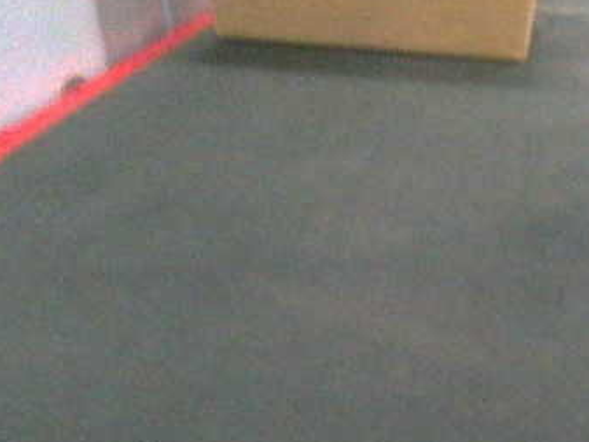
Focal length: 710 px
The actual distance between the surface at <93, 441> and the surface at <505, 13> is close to 79.3 centimeters.
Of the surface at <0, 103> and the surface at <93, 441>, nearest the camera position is the surface at <93, 441>.
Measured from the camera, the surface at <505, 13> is 95.3 centimeters away.
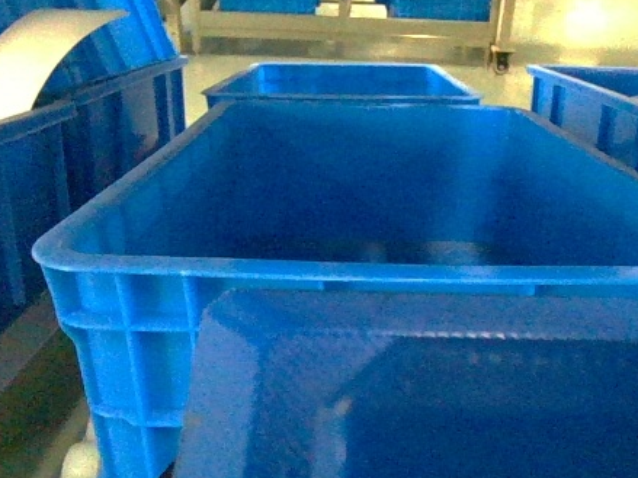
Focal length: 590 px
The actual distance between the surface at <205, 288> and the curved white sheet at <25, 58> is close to 43.8 centimeters.
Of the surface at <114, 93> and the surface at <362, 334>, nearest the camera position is the surface at <362, 334>.
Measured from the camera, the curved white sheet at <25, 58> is 56.4 centimeters away.
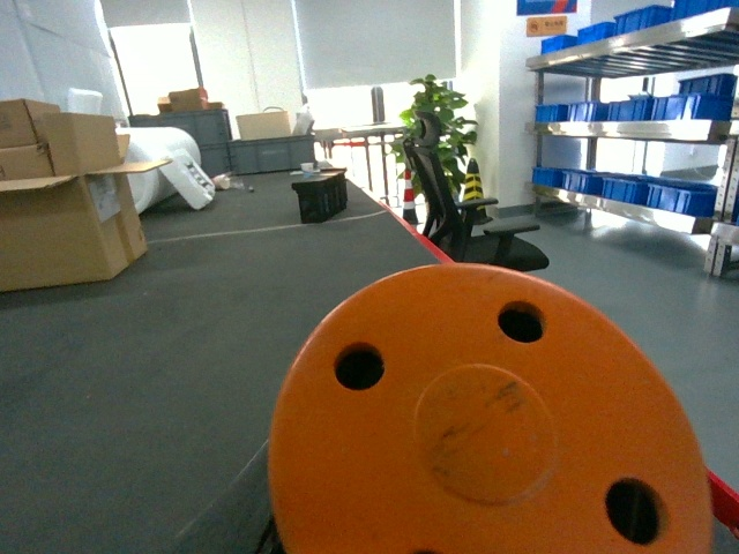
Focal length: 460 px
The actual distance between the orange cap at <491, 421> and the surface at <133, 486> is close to 50.2 centimeters.
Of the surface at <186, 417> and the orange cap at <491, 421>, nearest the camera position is the orange cap at <491, 421>.
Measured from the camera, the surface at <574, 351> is 7.2 centimeters away.
